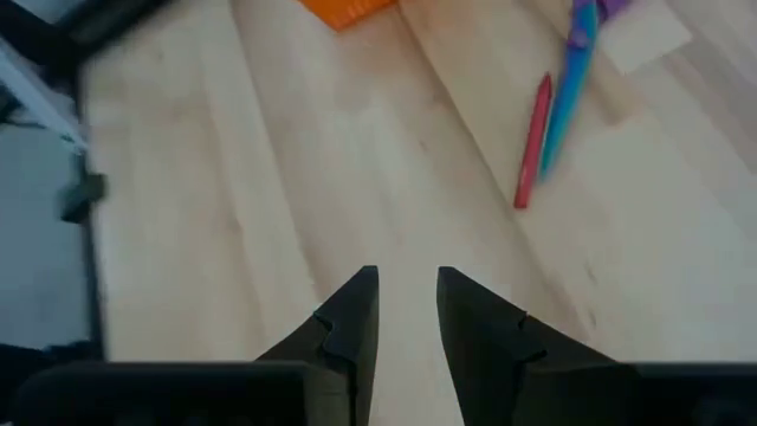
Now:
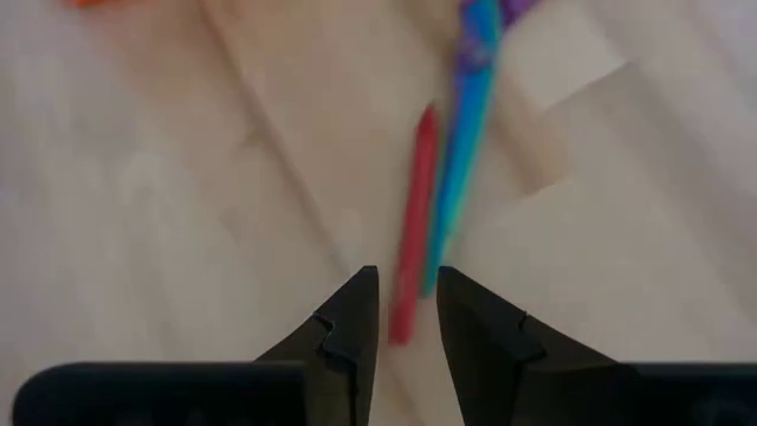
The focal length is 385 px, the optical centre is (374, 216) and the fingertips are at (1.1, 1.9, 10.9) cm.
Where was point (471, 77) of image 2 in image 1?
[575, 53]
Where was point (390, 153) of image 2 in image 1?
[519, 103]
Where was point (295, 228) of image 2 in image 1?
[461, 149]
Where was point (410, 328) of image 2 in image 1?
[530, 199]
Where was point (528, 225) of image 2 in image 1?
[608, 144]
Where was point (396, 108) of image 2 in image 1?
[523, 76]
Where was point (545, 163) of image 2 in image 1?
[624, 107]
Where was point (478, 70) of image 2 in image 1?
[581, 49]
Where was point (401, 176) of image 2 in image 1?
[526, 116]
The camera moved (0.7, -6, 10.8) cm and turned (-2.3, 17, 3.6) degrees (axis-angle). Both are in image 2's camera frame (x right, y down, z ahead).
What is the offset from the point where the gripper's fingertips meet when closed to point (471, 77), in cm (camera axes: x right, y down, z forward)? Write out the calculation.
Match in image 1: (575, 53)
Lens distortion: small, but the parallax is too slight for a reliable depth
Depth by eye ≈ 14.1 cm
Right of the camera = (x - centre x) · depth / focal length = (471 - 374) · 14.1 / 385 = 3.6 cm
Down from the camera = (y - centre y) · depth / focal length = (77 - 216) · 14.1 / 385 = -5.1 cm
Offset = (right, down, depth) - fingertips = (3.6, -5.1, 14.1) - (1.1, 1.9, 10.9) = (2.5, -7.0, 3.2) cm
If I closed now, would that point be between the fingertips? no
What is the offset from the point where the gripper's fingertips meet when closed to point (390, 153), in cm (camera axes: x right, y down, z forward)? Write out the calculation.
Match in image 1: (519, 103)
Lens distortion: small
With the camera's turn undone = (519, 103) rotated by (2.3, -17, -3.6) degrees = (392, 88)
Parallax in y = 88 - 153 = -65 px
Pixels from centre = 88 - 216 = -128 px
Depth = (focal length · move down - pixels from centre · move ahead) / parallax = (385 · (-6) - (-128) · 10.8) / (-65) = (-2310 - (-1382.4)) / (-65) = -927.6 / (-65) = 14.3 cm
Right of the camera = (x - centre x) · depth / focal length = (390 - 374) · 14.3 / 385 = 0.6 cm
Down from the camera = (y - centre y) · depth / focal length = (153 - 216) · 14.3 / 385 = -2.3 cm
Offset = (right, down, depth) - fingertips = (0.6, -2.3, 14.3) - (1.1, 1.9, 10.9) = (-0.5, -4.2, 3.4) cm
If I closed now, would that point be between the fingertips? no
